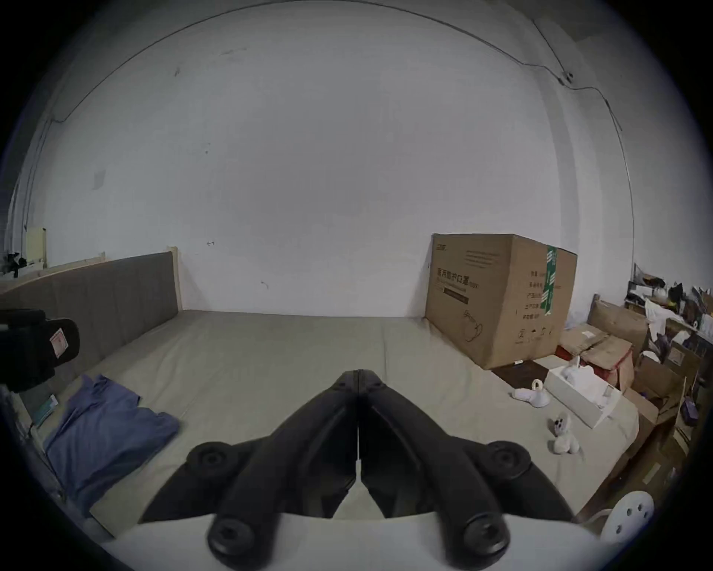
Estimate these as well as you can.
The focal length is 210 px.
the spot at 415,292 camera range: 1190mm.
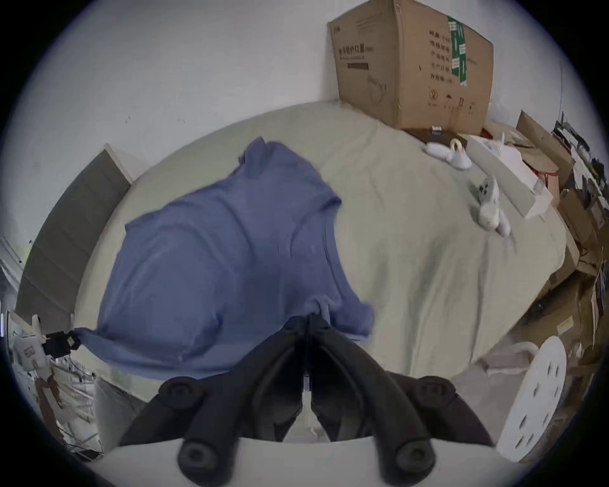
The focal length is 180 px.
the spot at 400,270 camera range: 218mm.
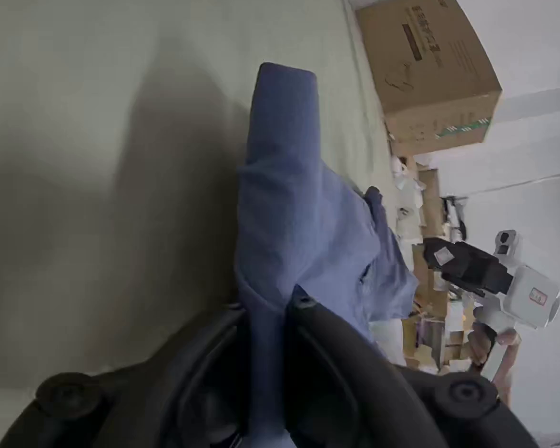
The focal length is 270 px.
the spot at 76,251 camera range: 75mm.
